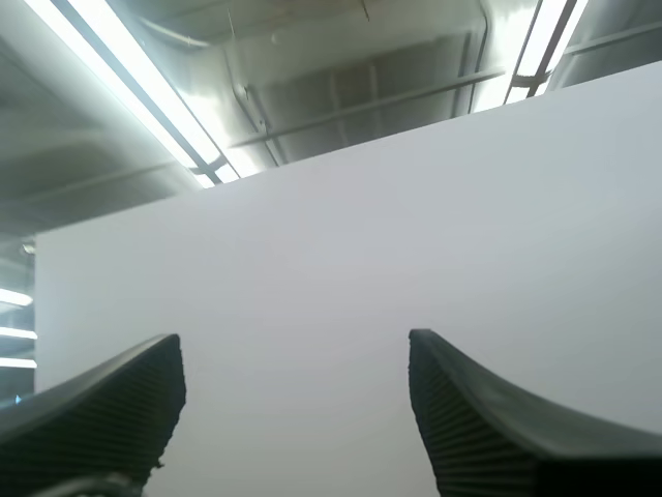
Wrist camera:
Query: what depth is the spot at column 238, row 68 at
Report lengths in m.
Result: around 1.90 m
Query: Compute the depth of the spot at column 464, row 313 in camera coordinates. Report lengths in m.
Result: around 0.51 m
Query: How far is the spot at column 625, row 292 from where the picture was taken (m)?
Result: around 0.49 m
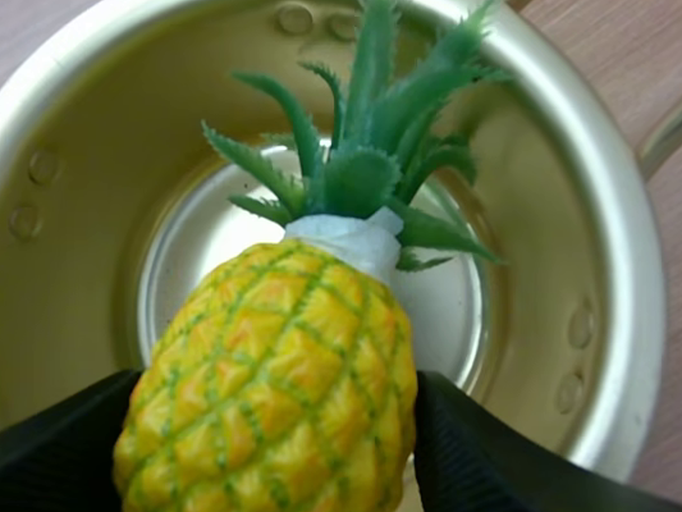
Query: what depth is the spot at column 436, row 478 at
Report lengths in m.
Result: around 0.10 m
Query: Compute the depth of the spot at column 178, row 188 in camera coordinates. Report lengths in m.
Result: around 0.18 m
Query: How far is the spot at column 105, row 453 from where the picture was taken (m)?
Result: around 0.09 m
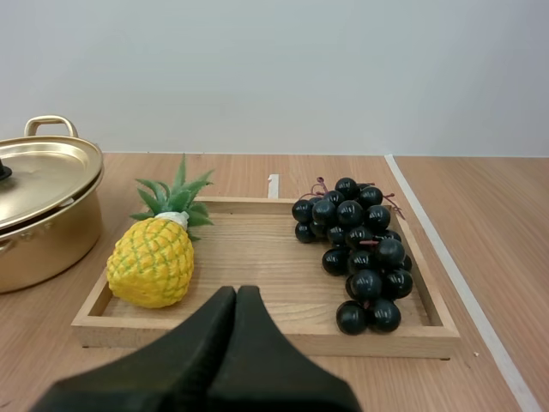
Query: what depth is the spot at column 353, row 73 at
Report lengths in m.
Result: around 0.42 m
Query: Compute the depth of the spot at column 216, row 123 in camera coordinates. Report lengths in m.
Result: around 0.47 m
Query: How far is the spot at column 454, row 379 from where the picture was taken (m)?
Result: around 0.22 m
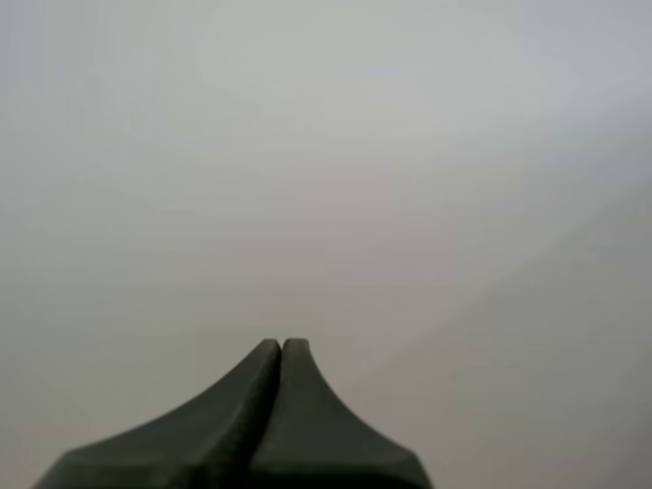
Query: what depth is the spot at column 37, row 295 at
Report lengths in m.
Result: around 0.51 m
Query: Compute the depth of the spot at column 116, row 287 in camera coordinates. Report lengths in m.
Result: around 0.49 m
Query: How far is the spot at column 617, row 186 from where the picture was taken (m)?
Result: around 0.39 m
